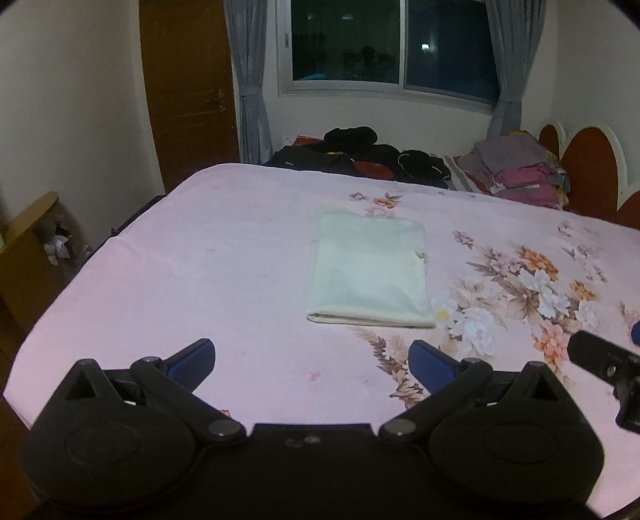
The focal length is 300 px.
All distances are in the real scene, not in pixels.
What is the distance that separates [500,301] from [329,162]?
3.636 ft

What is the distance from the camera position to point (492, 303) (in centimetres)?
42.1

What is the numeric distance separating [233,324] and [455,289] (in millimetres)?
349

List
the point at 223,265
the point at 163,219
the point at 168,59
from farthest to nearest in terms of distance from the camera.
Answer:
the point at 168,59, the point at 163,219, the point at 223,265

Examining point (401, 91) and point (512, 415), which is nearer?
point (512, 415)

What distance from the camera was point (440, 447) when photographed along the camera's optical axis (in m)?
0.050

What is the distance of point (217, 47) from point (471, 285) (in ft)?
7.397

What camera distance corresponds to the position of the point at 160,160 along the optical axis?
2.276m

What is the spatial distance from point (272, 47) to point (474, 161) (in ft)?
5.266

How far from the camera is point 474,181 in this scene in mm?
1513

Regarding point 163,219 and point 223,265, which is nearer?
point 223,265

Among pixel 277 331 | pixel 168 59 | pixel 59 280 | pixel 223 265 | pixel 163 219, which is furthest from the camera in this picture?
pixel 168 59

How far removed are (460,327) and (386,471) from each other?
0.394 m

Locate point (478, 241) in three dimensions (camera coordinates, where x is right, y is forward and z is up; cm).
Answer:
(35.0, 55.9, 6.1)

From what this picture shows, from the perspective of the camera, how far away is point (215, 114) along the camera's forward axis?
6.473ft

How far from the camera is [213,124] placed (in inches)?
79.52

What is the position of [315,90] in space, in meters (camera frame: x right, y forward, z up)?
(0.016, 1.852, 1.292)

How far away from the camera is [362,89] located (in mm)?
1812

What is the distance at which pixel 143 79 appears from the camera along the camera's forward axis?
1814 mm

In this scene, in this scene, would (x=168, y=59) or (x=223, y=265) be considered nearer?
(x=223, y=265)

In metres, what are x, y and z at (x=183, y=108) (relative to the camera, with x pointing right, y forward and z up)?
(-1.041, 1.964, 1.298)

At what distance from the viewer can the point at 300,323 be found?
39.8 cm

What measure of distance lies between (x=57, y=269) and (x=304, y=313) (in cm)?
172.9
